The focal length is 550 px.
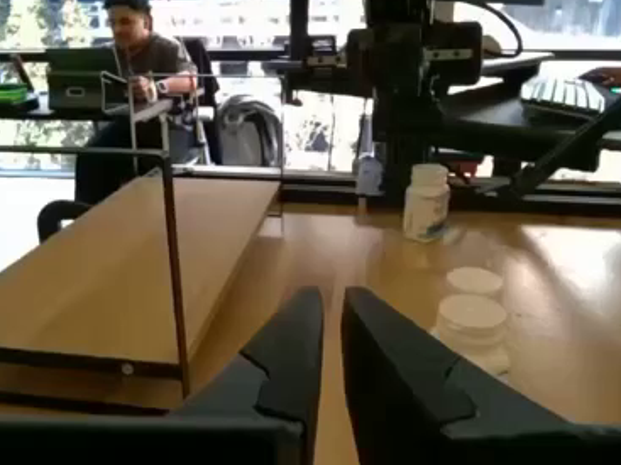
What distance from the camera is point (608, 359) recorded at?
424mm

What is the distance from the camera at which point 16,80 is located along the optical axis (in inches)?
76.91

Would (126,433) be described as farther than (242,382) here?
No

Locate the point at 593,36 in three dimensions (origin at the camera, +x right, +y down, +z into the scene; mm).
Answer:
(1408, -982, 2767)

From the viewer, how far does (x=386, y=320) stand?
87mm

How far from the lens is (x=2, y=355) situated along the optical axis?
1.174ft

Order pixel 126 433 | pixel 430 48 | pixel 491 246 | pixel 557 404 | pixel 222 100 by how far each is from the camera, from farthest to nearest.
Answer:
1. pixel 222 100
2. pixel 491 246
3. pixel 430 48
4. pixel 557 404
5. pixel 126 433

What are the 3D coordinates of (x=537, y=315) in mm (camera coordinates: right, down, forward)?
(193, 71, 481)

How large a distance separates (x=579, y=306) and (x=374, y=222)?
0.832 ft

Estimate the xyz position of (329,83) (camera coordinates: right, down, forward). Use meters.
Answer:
(0.020, -0.165, 0.603)

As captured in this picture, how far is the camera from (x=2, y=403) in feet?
1.241

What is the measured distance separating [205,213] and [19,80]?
1.743 metres

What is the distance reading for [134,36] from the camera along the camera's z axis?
1.916 m

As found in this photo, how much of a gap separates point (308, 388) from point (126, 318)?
13.79 inches

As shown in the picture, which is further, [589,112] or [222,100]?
[222,100]

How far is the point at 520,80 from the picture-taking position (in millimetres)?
1121

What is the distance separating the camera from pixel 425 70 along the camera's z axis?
1.950 feet

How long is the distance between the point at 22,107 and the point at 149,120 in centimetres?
40.8

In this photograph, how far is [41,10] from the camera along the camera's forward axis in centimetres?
275.6

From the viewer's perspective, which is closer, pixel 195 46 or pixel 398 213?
pixel 398 213

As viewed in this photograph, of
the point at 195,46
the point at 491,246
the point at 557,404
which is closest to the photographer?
the point at 557,404

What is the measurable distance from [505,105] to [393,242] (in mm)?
462

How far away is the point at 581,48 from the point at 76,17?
259.5 centimetres
